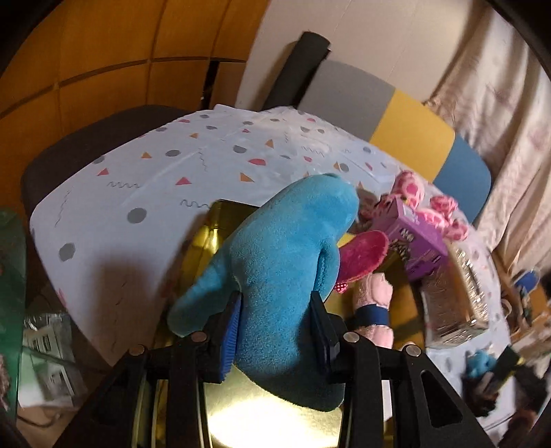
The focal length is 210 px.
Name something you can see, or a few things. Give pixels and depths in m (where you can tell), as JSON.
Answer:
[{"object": "purple carton", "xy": [413, 241], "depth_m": 0.271}, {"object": "shiny gold box", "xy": [220, 224], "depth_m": 0.269}, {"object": "navy band", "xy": [372, 316]}, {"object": "blue plush toy", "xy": [276, 248], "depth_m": 0.118}]

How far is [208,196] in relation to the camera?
12.64 inches

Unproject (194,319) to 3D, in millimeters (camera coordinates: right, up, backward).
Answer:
(-53, -52, -128)

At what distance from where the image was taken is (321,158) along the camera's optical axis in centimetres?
52.3

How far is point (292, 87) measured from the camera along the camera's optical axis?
89.5cm

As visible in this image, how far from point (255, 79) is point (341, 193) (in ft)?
4.640

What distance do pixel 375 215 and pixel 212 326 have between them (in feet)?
1.182

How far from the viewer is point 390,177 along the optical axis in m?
0.594

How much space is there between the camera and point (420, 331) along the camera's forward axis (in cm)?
20.1

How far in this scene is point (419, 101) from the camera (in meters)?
0.792

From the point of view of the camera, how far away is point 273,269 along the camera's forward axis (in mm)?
111

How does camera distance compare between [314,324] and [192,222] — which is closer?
[314,324]

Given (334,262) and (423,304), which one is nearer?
(334,262)

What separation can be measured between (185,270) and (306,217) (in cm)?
12.6

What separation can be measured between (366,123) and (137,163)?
0.937m

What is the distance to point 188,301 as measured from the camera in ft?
0.422

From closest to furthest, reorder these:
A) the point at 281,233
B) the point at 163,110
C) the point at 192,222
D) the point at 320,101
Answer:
the point at 281,233, the point at 192,222, the point at 163,110, the point at 320,101

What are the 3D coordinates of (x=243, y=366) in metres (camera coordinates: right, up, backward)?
(-0.014, -0.059, -0.087)
